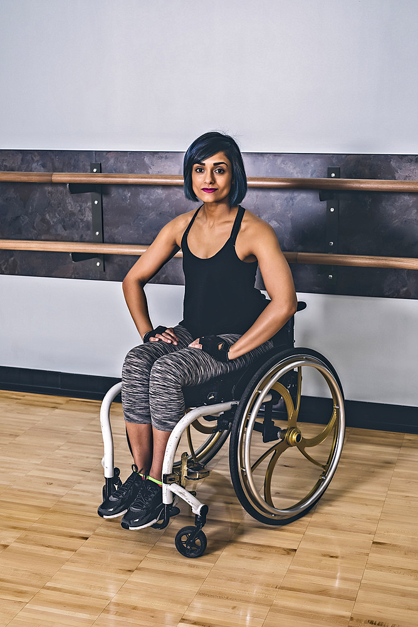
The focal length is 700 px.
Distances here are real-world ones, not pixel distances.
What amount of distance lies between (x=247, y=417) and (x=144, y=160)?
1.37 m

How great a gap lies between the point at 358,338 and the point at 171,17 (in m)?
1.42

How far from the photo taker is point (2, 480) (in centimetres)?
228

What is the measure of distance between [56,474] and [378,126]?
1.66 metres

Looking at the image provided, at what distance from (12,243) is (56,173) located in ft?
1.20

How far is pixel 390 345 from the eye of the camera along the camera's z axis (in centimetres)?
269

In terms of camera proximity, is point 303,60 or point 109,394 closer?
point 109,394

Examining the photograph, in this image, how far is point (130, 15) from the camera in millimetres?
2717

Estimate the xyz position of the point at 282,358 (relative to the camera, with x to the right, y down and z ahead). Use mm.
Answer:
(199, 121, 1896)

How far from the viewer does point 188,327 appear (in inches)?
85.4

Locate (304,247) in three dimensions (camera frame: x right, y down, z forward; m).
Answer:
(0.36, -0.25, 2.69)

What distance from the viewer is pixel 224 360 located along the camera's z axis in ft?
6.43

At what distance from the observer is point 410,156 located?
8.27 feet

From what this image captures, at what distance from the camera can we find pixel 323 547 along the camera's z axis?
6.24 ft

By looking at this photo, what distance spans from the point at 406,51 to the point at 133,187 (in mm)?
1141

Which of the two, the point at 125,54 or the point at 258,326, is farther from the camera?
the point at 125,54

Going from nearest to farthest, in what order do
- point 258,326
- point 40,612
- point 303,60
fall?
point 40,612 < point 258,326 < point 303,60

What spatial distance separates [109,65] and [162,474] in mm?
1709

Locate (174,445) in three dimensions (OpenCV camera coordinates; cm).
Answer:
(-9, 34, 181)

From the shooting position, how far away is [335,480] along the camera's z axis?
2.30 meters

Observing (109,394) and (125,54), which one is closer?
(109,394)

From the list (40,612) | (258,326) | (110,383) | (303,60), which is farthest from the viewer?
(110,383)

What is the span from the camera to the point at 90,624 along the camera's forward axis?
1.58 metres
